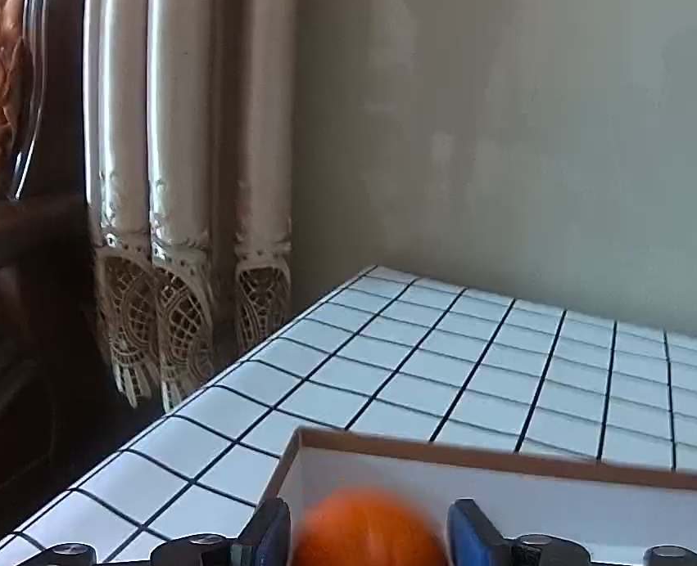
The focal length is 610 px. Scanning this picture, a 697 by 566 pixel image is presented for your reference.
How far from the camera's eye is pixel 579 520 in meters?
0.248

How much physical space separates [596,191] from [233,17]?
370mm

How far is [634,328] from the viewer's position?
510 millimetres

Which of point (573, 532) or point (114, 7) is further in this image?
point (114, 7)

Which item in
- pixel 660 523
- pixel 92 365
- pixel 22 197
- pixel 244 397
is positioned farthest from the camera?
pixel 92 365

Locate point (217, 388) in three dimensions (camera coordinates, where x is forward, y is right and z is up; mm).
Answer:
(382, -84, -66)

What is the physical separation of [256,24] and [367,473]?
43.2 cm

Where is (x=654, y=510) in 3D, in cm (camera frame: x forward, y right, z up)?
(24.0, 13.9, -10.0)

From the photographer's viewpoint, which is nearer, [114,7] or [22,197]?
[114,7]

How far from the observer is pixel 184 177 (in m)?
0.541

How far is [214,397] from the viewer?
37.0 centimetres

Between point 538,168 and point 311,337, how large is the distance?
0.269m

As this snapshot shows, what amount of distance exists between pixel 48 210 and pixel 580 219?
52.7 centimetres

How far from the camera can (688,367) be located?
441 mm

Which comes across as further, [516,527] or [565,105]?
[565,105]

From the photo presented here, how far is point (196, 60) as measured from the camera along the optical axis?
51.6 cm

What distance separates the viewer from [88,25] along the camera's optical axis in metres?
0.535

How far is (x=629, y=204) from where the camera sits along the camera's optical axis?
0.520m

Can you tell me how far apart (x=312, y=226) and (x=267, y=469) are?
1.273 feet

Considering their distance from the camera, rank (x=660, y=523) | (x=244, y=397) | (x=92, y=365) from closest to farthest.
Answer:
(x=660, y=523) → (x=244, y=397) → (x=92, y=365)

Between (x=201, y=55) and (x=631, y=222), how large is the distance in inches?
16.42

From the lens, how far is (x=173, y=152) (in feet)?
1.739

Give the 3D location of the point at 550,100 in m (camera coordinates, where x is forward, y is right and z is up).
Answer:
(0.527, 0.183, 0.173)
